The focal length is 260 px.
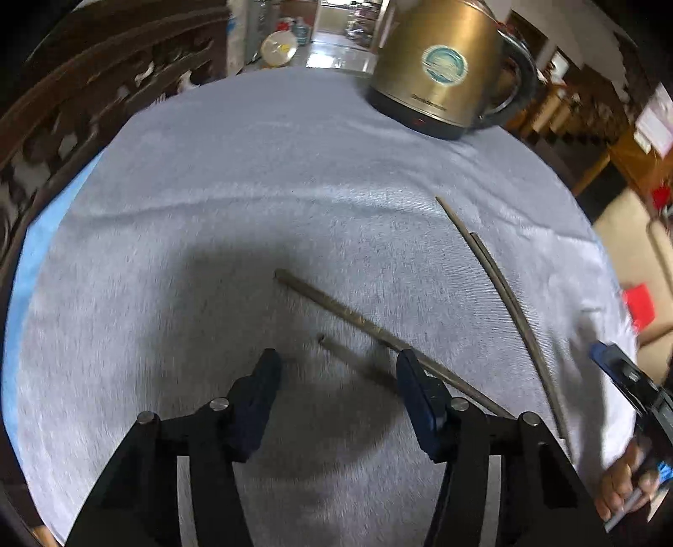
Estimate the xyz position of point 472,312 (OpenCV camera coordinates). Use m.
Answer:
(0.096, 0.016, 0.163)

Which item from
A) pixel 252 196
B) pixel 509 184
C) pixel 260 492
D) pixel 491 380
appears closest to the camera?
pixel 260 492

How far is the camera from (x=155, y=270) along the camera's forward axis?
130mm

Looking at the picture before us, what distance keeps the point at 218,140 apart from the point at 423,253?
20.3 centimetres

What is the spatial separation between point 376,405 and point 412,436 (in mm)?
29

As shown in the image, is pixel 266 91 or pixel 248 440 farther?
pixel 266 91

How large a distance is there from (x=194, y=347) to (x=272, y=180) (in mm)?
129

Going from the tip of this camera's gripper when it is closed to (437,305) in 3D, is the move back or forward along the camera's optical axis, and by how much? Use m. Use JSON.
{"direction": "forward", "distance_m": 0.028}

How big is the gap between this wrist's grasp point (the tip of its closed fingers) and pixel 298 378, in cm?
2.2

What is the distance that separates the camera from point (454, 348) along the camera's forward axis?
0.148 metres

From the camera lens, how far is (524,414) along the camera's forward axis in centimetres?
6.4

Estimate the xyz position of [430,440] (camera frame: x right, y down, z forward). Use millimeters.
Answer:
(31, 50, 70)

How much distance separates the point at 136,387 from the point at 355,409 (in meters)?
0.120

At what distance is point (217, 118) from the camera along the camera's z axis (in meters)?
0.208

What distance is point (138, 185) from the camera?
0.502 feet

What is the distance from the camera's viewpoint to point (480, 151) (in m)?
0.289

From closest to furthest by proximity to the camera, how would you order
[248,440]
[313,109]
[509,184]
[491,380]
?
[248,440] < [491,380] < [313,109] < [509,184]

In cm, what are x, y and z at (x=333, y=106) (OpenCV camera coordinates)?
(-0.3, -21.9, 25.4)

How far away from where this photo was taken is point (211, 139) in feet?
0.624

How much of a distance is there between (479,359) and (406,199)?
0.135 meters

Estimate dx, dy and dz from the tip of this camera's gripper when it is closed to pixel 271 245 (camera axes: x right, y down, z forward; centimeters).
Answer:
(-3.9, -6.1, 2.3)

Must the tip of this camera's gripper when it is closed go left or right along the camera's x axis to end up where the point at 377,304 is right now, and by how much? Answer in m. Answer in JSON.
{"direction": "right", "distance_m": 0.024}

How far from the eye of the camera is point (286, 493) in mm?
96

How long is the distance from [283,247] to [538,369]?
0.711ft

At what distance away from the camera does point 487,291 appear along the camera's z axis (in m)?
0.174

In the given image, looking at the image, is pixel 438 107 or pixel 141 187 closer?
pixel 141 187

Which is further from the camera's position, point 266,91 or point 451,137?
point 451,137
